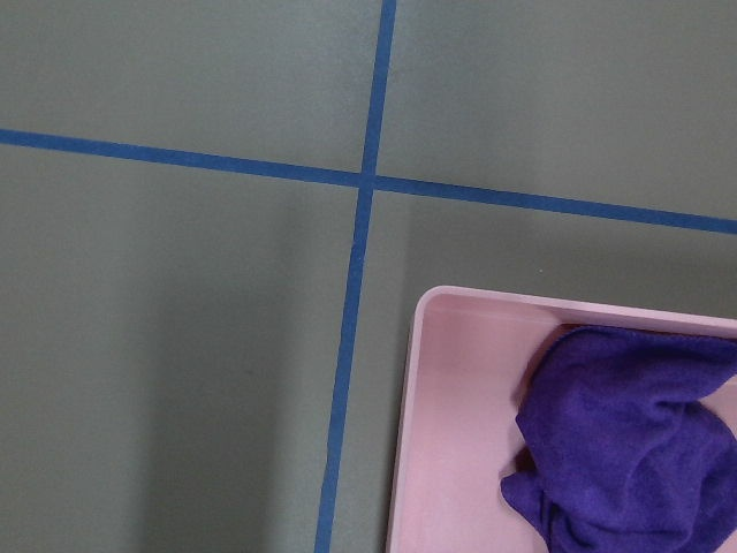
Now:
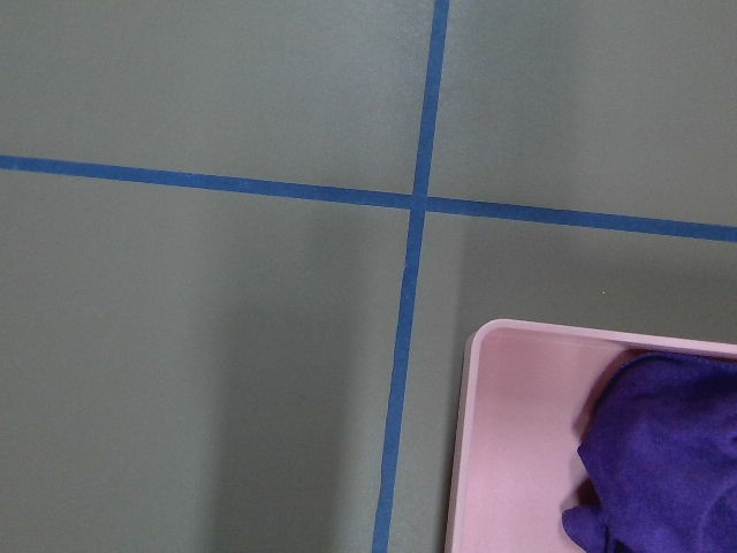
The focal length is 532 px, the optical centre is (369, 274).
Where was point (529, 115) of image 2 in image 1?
[473, 100]
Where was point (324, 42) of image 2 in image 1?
[274, 18]
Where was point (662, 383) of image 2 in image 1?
[593, 354]
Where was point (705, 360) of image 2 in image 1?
[632, 332]
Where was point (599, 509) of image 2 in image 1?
[535, 474]
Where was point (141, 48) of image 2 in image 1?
[83, 16]
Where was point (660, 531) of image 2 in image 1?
[590, 490]
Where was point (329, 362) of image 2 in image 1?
[277, 337]
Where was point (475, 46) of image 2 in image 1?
[422, 30]
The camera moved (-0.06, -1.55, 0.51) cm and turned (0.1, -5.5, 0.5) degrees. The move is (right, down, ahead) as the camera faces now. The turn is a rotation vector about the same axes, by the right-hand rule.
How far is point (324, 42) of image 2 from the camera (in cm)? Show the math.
In image 1: (274, 18)
Lens distortion: small
Corrected for the turn = (274, 18) rotated by (-0.1, 5.5, -0.5) degrees = (324, 23)
Disparity in y = 23 - 42 = -19 px
Pixels from centre = 23 - 274 = -251 px
Depth = (focal length × move down - pixels from centre × move ahead) / disparity = (532 × (-1.55) - (-251) × 0.51) / (-19) = (-824.6 - (-128.01)) / (-19) = -696.59 / (-19) = 36.7 cm
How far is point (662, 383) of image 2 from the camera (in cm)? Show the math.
In image 1: (593, 354)
Lens distortion: small
Corrected for the turn = (593, 354) rotated by (-0.1, 5.5, -0.5) degrees = (657, 356)
Disparity in y = 356 - 383 = -27 px
Pixels from centre = 356 - 274 = 82 px
Depth = (focal length × move down - pixels from centre × move ahead) / disparity = (532 × (-1.55) - 82 × 0.51) / (-27) = (-824.6 - 41.82) / (-27) = -866.42 / (-27) = 32.1 cm
